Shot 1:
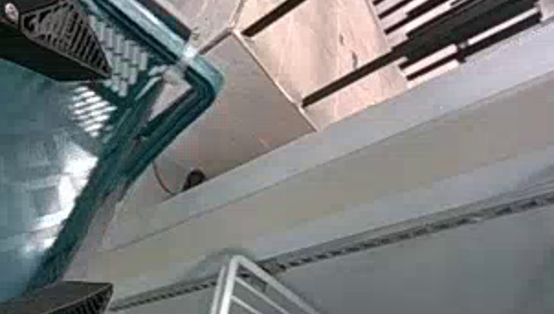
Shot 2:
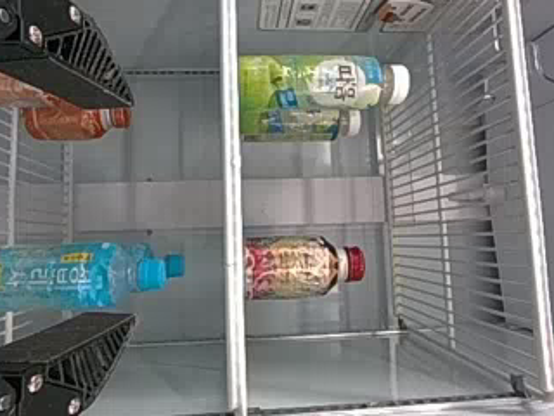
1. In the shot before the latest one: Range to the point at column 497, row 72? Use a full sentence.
In camera coordinates, the point at column 497, row 72 has a depth of 234 mm.
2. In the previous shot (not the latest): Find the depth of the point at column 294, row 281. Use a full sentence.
The z-distance from the camera to the point at column 294, row 281 is 382 mm.
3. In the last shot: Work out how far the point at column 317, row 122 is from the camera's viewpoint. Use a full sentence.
The image puts the point at column 317, row 122 at a depth of 519 mm.
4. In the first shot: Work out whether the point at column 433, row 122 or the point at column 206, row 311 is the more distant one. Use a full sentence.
Of the point at column 433, row 122 and the point at column 206, row 311, the one farther from the camera is the point at column 206, row 311.
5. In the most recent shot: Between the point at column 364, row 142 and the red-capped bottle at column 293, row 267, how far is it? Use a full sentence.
The distance from the red-capped bottle at column 293, row 267 to the point at column 364, row 142 is 415 mm.
